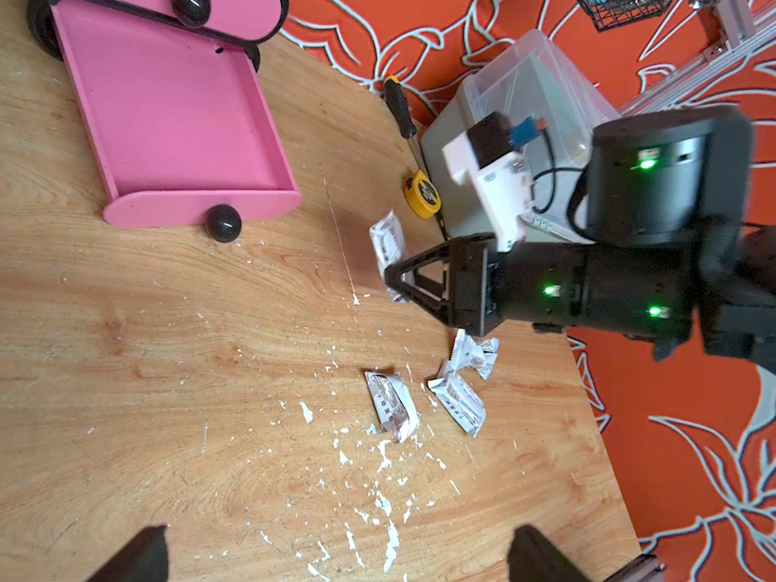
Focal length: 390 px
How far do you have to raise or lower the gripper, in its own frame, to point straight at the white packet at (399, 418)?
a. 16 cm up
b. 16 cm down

b. 16 cm down

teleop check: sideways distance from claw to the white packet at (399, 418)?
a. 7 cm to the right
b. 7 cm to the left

a. 7 cm to the right

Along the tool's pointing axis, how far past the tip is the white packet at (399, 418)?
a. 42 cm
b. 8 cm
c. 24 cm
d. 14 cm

c. 24 cm

